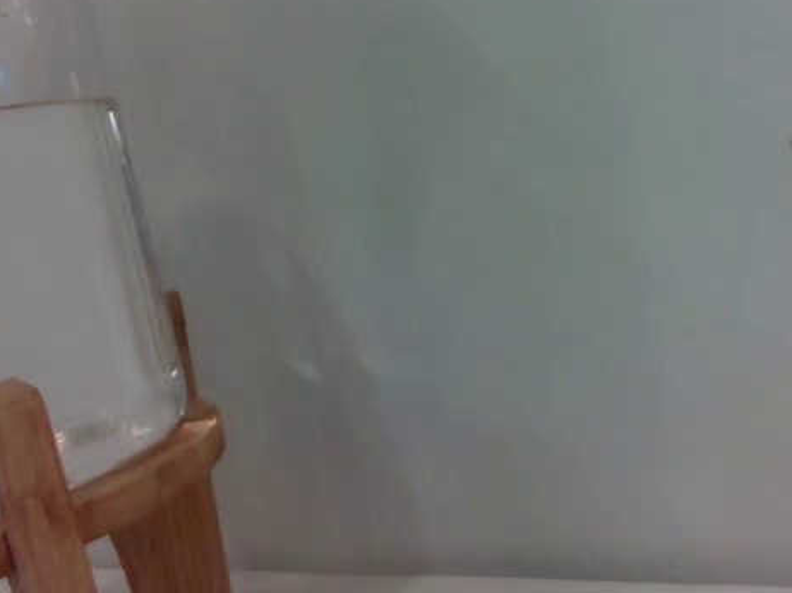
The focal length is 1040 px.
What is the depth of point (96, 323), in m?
0.335
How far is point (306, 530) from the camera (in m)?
0.500
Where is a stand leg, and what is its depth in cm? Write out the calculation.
Position in the image: (170, 551)
Edge pixels: (119, 551), (221, 533)
Span in the image = sqrt((221 - 119)^2 + (551 - 533)^2) = 104 px
True span ≈ 4.5 cm
Depth = focal length * true span / span in the image = 1040 * 4.5 / 104 = 45.0 cm
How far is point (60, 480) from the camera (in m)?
0.284
